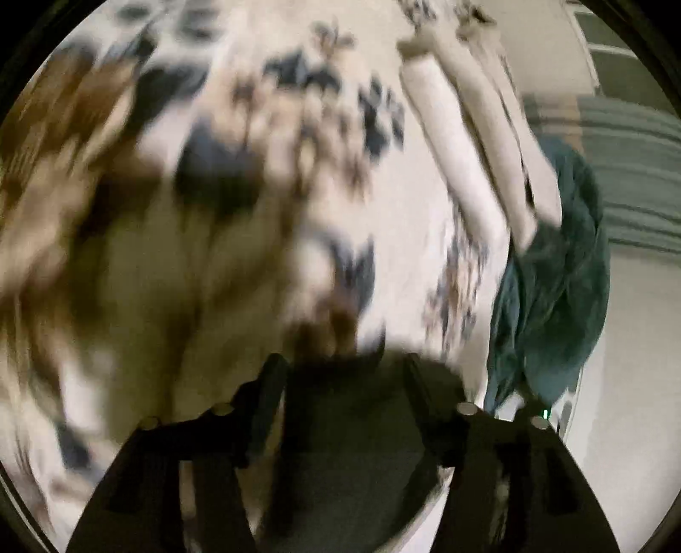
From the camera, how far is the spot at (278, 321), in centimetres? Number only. 16.6
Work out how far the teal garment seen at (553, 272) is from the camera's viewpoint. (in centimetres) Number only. 55.7
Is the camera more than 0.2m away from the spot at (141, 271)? no
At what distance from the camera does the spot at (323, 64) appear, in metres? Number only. 0.152
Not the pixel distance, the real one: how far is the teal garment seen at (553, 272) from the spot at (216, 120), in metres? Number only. 0.798
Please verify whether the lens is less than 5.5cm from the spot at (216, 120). no
